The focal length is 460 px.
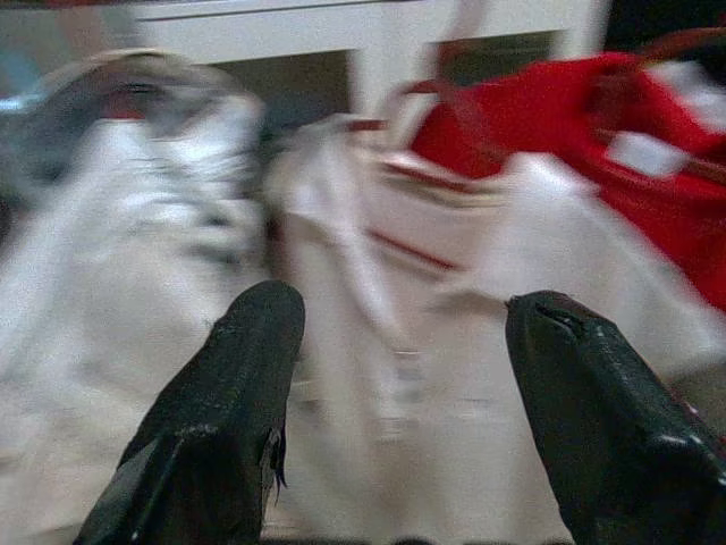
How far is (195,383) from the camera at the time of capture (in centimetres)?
6.5

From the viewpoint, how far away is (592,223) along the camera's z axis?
257 mm

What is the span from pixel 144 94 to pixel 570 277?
317 millimetres

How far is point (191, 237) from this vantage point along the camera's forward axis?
0.21 metres

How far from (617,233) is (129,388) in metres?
0.26

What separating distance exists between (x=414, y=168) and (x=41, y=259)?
9.07 inches

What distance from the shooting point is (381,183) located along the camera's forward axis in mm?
349

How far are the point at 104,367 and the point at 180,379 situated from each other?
174 millimetres

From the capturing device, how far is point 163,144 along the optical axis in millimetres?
251

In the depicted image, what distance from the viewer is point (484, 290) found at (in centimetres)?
30.1

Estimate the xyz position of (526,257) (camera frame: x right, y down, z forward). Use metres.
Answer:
(0.095, -0.012, 0.275)

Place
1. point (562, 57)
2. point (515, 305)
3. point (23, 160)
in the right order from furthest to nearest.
point (562, 57)
point (23, 160)
point (515, 305)

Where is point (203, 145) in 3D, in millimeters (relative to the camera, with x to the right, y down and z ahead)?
(-96, -77, 267)

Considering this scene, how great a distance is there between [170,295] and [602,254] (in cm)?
23.0

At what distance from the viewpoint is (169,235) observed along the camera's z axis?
8.28 inches

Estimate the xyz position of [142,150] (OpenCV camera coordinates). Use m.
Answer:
(-0.116, -0.066, 0.236)

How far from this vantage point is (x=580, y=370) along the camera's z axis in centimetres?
7.1

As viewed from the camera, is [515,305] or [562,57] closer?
[515,305]

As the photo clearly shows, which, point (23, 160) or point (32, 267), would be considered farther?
point (23, 160)

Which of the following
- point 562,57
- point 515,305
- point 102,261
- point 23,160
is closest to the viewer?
point 515,305

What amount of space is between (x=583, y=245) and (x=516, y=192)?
0.05 meters

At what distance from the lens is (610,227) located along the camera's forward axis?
0.842ft

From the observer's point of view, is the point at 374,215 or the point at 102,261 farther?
the point at 374,215
